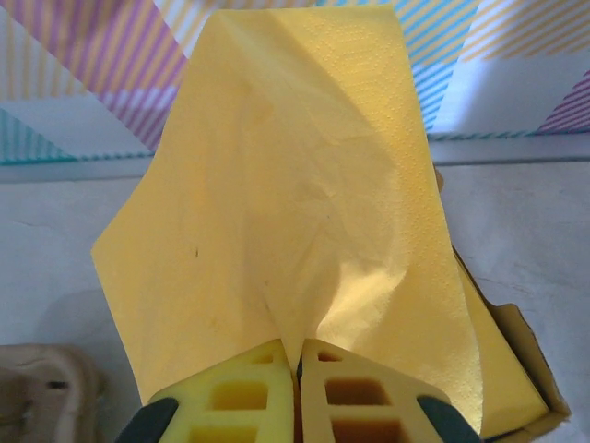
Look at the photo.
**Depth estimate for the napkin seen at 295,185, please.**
9.9 cm

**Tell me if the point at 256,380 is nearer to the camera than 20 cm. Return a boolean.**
true

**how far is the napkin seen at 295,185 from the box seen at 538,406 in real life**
20.6 cm

